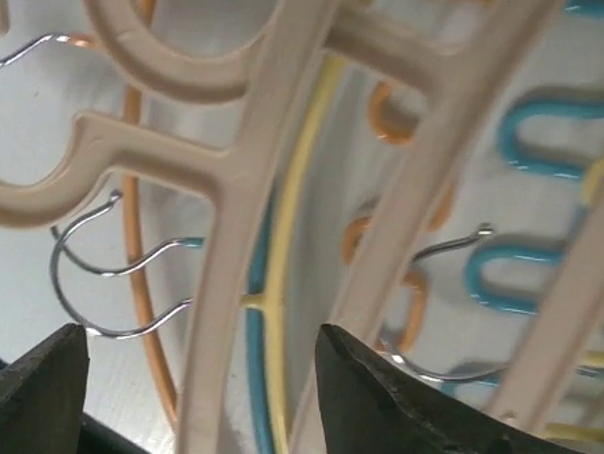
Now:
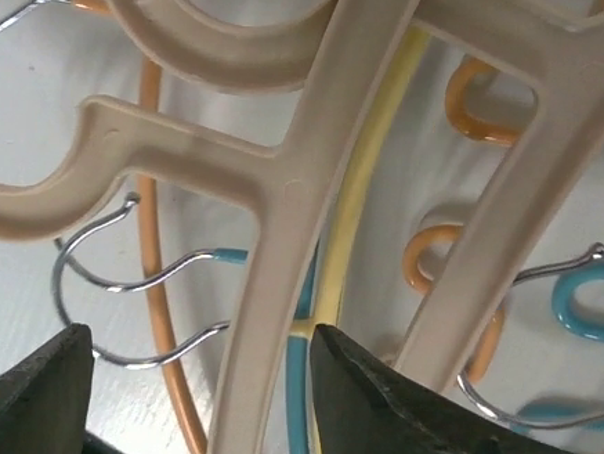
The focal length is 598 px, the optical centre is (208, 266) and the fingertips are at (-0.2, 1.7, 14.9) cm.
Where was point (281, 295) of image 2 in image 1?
[233, 270]
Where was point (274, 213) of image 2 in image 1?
[226, 201]
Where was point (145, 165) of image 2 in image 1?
[125, 164]
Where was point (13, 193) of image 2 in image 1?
[19, 190]
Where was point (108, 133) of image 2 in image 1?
[95, 140]
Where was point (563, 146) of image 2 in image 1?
[446, 143]
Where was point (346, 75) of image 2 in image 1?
[275, 92]
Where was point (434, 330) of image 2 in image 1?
[357, 294]
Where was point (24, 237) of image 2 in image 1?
[26, 225]
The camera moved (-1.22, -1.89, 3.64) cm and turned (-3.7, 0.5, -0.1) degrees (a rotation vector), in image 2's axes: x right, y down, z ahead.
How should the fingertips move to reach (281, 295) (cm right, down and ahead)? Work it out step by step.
In image 1: (233, 270)
Lens distortion: small
Without the rotation = (233, 270) rotated by (3.7, -0.5, 0.1) degrees = (228, 231)
Shift in y = 231 - 295 = -64 px
Pixels from centre = 231 - 266 = -35 px
Depth = (focal length × move down - pixels from centre × move ahead) / shift = (598 × (-1.89) - (-35) × 3.64) / (-64) = (-1130.22 - (-127.4)) / (-64) = -1002.82 / (-64) = 15.7 cm
Right of the camera = (x - centre x) × depth / focal length = (281 - 208) × 15.7 / 598 = 1.9 cm
Down from the camera = (y - centre y) × depth / focal length = (295 - 266) × 15.7 / 598 = 0.8 cm
Offset = (right, down, depth) - fingertips = (1.9, 0.8, 15.7) - (-0.2, 1.7, 14.9) = (2.1, -0.9, 0.8) cm
Is that point where the fingertips would close? maybe
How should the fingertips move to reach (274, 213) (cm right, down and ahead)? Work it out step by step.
In image 1: (226, 201)
Lens distortion: small
Without the rotation = (226, 201) rotated by (3.7, -0.5, 0.1) degrees = (221, 162)
Shift in x = 221 - 274 = -53 px
Pixels from centre = 221 - 208 = 13 px
Depth = (focal length × move right - pixels from centre × move ahead) / shift = (598 × (-1.22) - 13 × 3.64) / (-53) = (-729.56 - 47.32) / (-53) = -776.88 / (-53) = 14.7 cm
Right of the camera = (x - centre x) × depth / focal length = (274 - 208) × 14.7 / 598 = 1.6 cm
Down from the camera = (y - centre y) × depth / focal length = (213 - 266) × 14.7 / 598 = -1.3 cm
Offset = (right, down, depth) - fingertips = (1.6, -1.3, 14.7) - (-0.2, 1.7, 14.9) = (1.8, -3.0, -0.2) cm
Is that point where the fingertips would close? no
